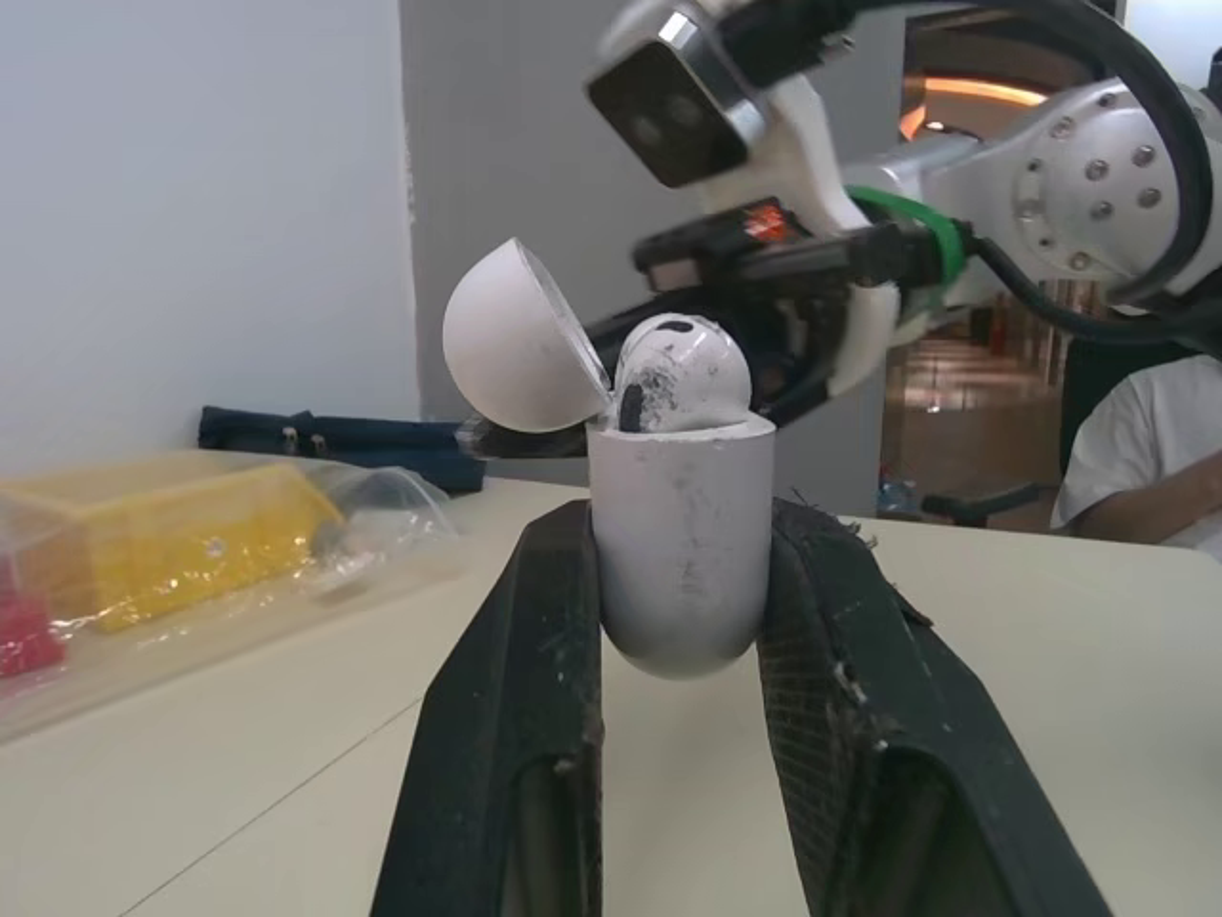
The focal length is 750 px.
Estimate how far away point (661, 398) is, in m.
0.079
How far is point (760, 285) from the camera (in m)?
0.204
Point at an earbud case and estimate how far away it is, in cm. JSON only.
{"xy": [678, 554], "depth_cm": 7.8}
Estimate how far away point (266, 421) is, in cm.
61.6
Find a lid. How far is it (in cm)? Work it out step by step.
Location: (522, 362)
Edges: (470, 271), (561, 428)
Size in pixels = √((561 - 470)² + (428 - 271)²) = 181 px
True size ≈ 2.2 cm
Depth = focal length × true size / size in pixels = 750 × 2.2 / 181 = 9.1 cm
